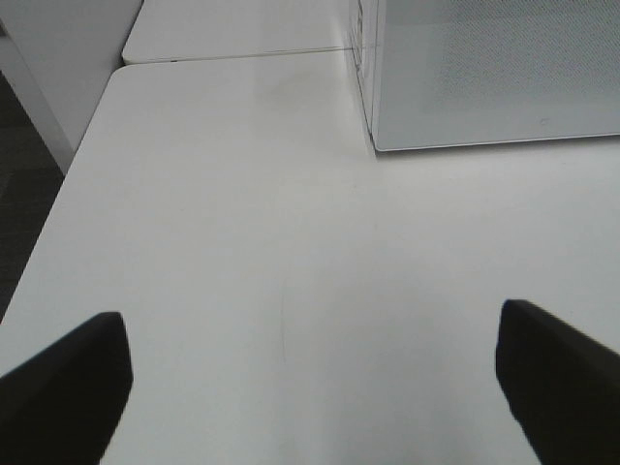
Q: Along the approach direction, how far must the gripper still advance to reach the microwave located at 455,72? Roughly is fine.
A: 36 cm
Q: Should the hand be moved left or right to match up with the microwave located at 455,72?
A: right
